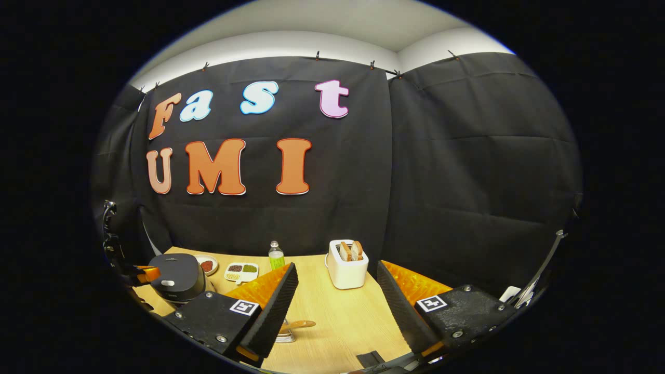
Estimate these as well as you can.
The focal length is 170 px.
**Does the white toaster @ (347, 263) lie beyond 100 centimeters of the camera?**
No.

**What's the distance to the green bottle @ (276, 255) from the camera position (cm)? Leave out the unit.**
57.8

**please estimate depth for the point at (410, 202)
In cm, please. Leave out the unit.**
80.8

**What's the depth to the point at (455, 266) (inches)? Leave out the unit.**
20.2

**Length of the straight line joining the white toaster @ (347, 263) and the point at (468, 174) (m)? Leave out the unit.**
0.631

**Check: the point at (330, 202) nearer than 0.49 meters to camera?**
No.

